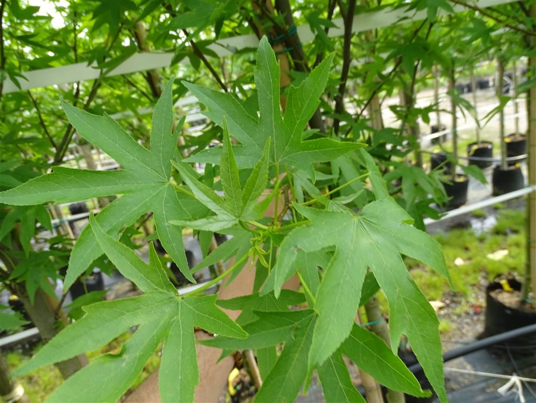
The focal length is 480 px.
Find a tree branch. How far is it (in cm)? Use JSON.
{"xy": [86, 104], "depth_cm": 118.3}
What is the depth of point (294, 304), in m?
0.82
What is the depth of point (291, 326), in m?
0.77
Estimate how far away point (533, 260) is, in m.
1.62
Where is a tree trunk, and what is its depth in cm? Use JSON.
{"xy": [49, 324], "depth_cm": 116.7}
